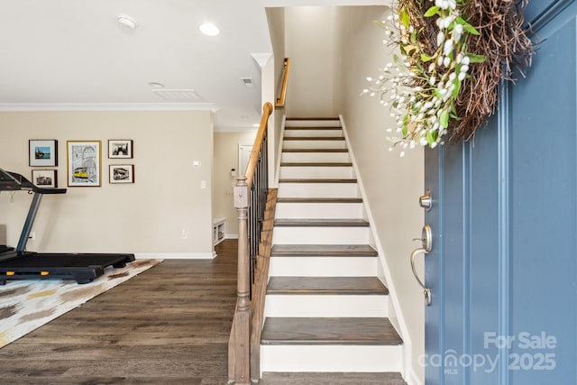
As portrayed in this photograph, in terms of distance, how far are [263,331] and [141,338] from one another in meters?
1.09

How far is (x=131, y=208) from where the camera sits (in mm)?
4312

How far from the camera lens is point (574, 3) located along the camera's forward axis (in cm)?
45

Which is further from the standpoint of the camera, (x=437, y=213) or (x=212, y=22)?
(x=212, y=22)

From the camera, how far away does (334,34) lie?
4.82m

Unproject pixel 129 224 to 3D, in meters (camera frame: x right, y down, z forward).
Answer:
(-2.66, 0.54, 4.29)

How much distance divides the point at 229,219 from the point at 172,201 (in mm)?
1805

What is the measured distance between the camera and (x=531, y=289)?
522 mm

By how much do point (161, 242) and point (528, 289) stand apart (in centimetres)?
463

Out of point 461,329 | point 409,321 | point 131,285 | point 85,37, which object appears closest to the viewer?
point 461,329

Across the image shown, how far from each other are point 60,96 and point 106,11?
2.67m

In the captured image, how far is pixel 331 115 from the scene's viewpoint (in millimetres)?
5324

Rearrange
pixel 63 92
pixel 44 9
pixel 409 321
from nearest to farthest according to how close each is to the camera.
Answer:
pixel 409 321 < pixel 44 9 < pixel 63 92

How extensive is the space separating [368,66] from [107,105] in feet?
13.5

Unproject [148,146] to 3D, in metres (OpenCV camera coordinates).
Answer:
(-2.35, -0.77, 4.31)

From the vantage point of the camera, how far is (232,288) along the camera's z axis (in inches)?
118

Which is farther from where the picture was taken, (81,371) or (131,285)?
(131,285)

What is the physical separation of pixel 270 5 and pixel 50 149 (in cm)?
454

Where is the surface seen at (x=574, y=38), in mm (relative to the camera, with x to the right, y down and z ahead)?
(482, -260, 432)

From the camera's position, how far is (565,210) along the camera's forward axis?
1.50 ft

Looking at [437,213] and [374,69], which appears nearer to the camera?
[437,213]

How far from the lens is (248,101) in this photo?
4.12 meters

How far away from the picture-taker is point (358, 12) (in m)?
2.82
